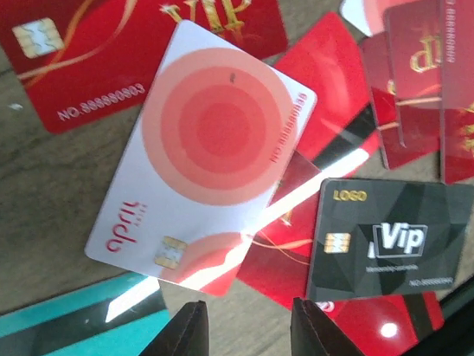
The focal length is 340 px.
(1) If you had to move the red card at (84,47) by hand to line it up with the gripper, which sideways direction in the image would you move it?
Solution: Right
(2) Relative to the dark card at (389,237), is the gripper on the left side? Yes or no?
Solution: Yes
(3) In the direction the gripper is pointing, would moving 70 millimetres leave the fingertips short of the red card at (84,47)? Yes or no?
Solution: No
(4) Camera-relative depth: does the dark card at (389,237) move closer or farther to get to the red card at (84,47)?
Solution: Closer
